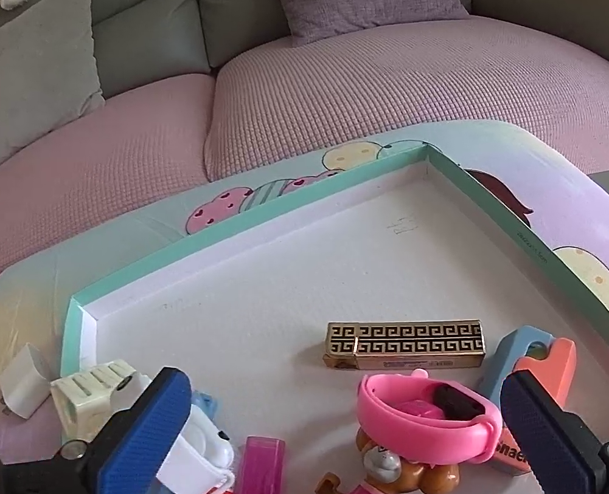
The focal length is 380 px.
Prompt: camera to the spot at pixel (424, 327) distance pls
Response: Roughly 7.0 in.

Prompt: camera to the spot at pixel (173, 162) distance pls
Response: Roughly 17.8 in.

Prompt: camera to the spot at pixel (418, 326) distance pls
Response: Roughly 7.0 in.

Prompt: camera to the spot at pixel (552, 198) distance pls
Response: Roughly 9.4 in.

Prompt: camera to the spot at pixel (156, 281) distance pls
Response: Roughly 9.9 in.

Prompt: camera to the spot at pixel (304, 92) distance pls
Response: Roughly 18.1 in.

